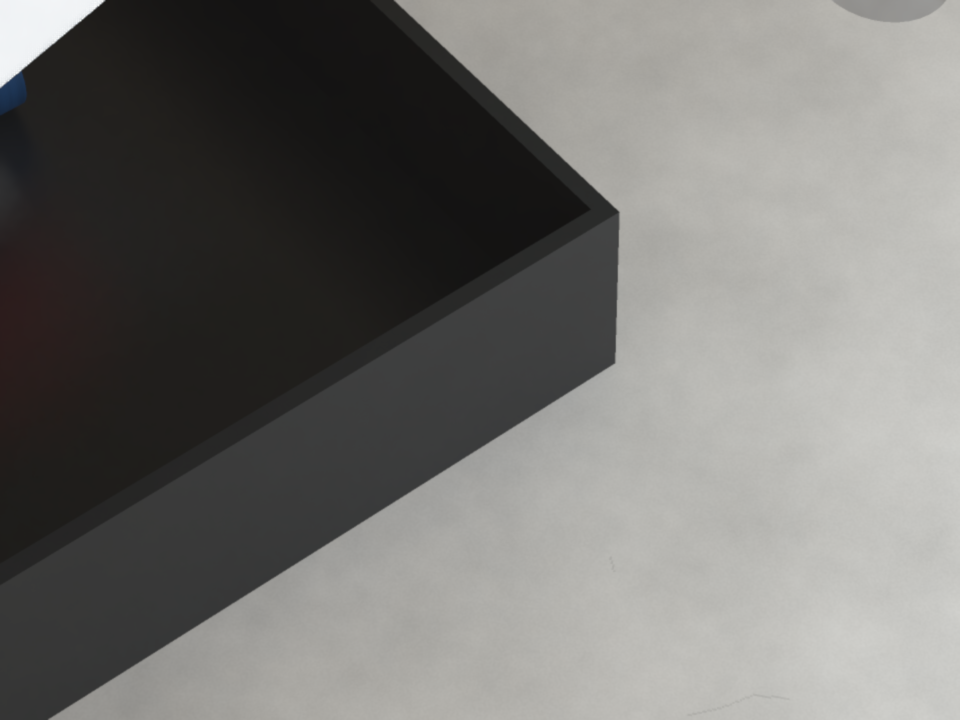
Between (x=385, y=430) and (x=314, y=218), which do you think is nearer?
(x=385, y=430)

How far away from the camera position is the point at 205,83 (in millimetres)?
946

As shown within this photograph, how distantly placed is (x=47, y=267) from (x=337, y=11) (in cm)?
13.0

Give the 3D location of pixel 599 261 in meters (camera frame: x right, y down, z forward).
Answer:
(0.037, -0.030, 0.821)

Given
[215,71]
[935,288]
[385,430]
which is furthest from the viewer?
[215,71]

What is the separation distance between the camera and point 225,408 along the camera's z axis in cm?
85.7

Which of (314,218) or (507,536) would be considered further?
(314,218)

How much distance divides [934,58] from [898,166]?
5.4 cm

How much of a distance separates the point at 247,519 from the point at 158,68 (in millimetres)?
226

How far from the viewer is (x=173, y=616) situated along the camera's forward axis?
798mm

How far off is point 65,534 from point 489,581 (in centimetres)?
14.2

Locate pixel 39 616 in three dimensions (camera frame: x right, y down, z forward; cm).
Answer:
(-12.5, 7.3, 75.3)

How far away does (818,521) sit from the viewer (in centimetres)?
82.8

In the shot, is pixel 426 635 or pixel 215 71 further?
pixel 215 71

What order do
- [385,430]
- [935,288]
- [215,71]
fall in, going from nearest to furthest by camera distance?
[385,430], [935,288], [215,71]

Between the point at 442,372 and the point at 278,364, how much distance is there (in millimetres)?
83

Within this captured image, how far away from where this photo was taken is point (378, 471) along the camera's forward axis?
0.82 m

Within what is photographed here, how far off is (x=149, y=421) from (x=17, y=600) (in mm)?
125

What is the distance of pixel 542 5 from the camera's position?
3.184ft

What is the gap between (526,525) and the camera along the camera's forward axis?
83.0 centimetres

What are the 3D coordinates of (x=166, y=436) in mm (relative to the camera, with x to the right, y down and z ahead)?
(-100, 24, 851)

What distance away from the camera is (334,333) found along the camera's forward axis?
87.5 centimetres

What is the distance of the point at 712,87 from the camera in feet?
3.10
